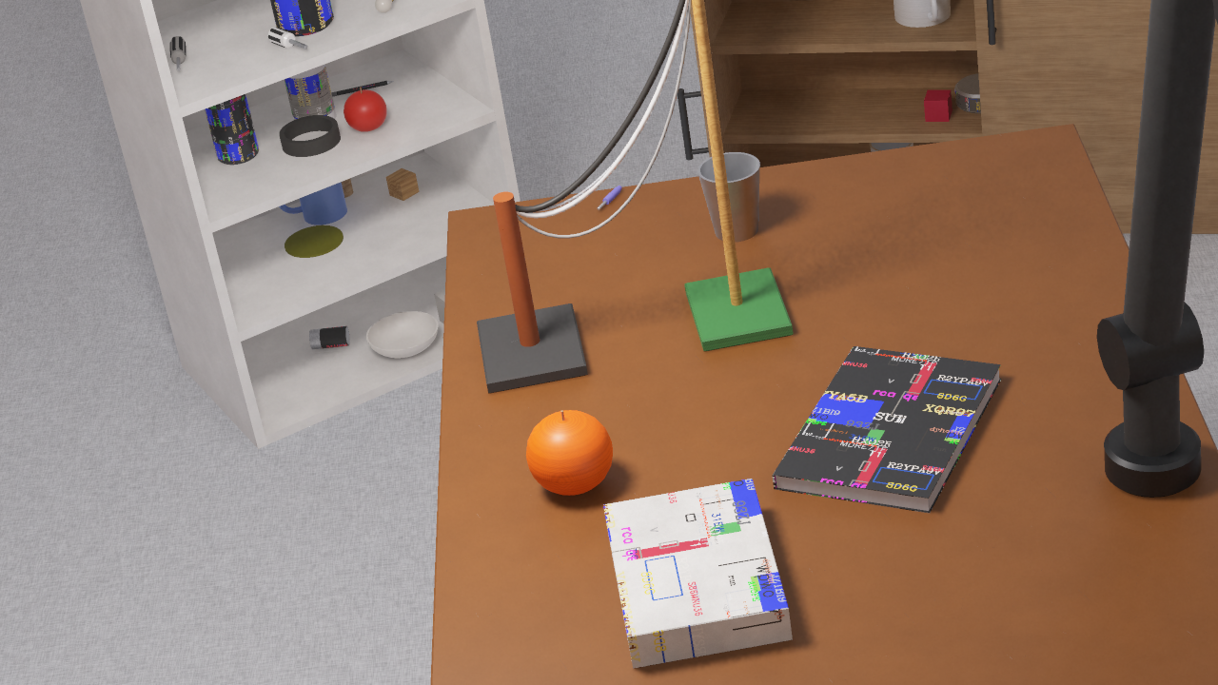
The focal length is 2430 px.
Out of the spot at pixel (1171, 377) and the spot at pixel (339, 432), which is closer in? The spot at pixel (1171, 377) is nearer.
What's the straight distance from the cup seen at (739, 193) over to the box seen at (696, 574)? They're about 2.0ft apart.
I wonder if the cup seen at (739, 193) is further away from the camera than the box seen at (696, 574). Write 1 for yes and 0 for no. 1
